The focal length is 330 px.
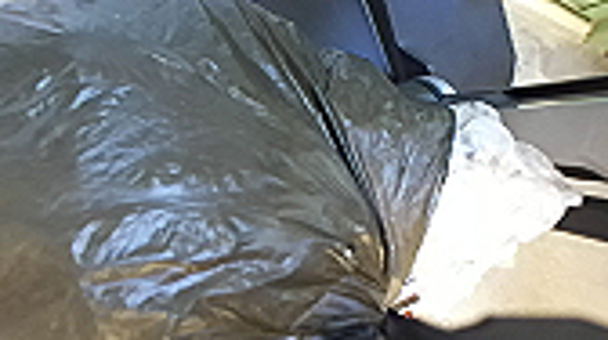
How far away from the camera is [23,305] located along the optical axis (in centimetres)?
11.9

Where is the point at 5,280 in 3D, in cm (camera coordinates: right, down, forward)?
(-10.7, 4.0, 11.8)

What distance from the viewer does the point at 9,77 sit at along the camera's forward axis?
0.137m

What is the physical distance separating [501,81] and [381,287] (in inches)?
23.12

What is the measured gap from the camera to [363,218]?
0.420 feet

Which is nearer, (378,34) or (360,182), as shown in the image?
(360,182)

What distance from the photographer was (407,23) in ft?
1.662

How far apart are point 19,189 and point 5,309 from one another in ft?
0.141

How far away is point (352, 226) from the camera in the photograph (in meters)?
0.125

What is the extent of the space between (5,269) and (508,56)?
703 millimetres

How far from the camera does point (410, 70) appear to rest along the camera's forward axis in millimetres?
506

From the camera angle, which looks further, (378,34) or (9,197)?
(378,34)

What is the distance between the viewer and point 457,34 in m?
0.539

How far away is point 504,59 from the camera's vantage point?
57.9 cm

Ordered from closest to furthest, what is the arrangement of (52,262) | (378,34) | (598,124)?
(52,262), (598,124), (378,34)

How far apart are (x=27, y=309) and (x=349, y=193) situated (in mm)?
126

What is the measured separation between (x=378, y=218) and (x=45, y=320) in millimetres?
130

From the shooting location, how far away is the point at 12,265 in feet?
0.390

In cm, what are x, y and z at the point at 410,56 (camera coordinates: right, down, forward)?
(16.5, -17.7, 50.7)

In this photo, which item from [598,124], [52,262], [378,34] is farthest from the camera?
[378,34]

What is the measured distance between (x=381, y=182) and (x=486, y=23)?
0.570 meters

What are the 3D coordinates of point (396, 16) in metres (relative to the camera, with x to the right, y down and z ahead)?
(0.141, -0.235, 0.501)
